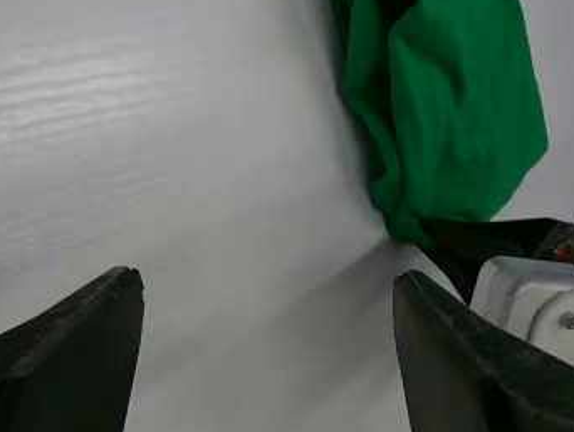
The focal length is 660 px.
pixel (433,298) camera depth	0.119 m
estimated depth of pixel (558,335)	0.219 m
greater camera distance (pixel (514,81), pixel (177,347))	Pixel (514,81)
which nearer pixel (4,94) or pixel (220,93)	Pixel (4,94)
